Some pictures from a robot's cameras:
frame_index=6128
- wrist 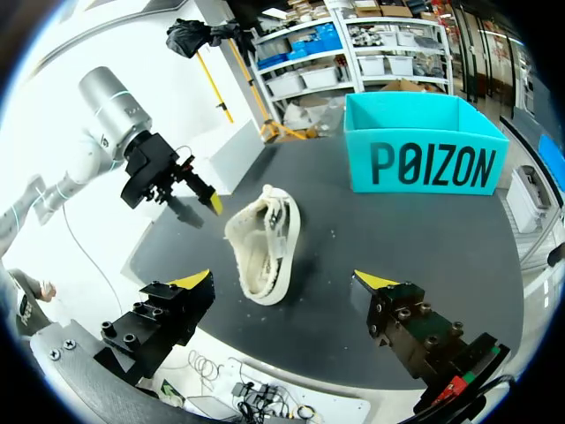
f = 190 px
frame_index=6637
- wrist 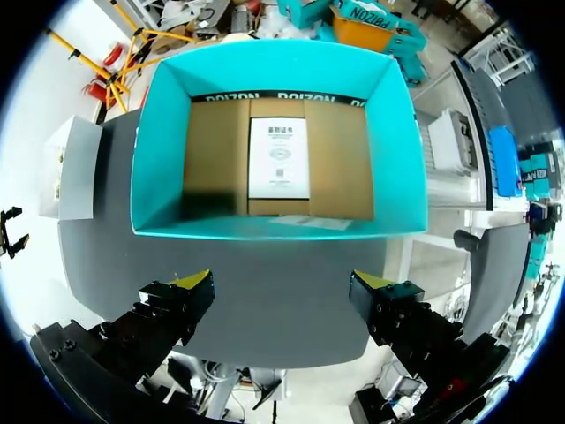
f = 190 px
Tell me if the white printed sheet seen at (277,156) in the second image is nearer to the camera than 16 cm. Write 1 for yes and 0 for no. 0
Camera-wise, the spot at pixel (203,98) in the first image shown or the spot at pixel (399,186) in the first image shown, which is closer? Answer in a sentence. It's the spot at pixel (399,186) in the first image shown.
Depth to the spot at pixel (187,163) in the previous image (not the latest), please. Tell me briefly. Roughly 25.5 cm.
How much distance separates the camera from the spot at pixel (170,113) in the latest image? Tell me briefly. About 26.0 cm.
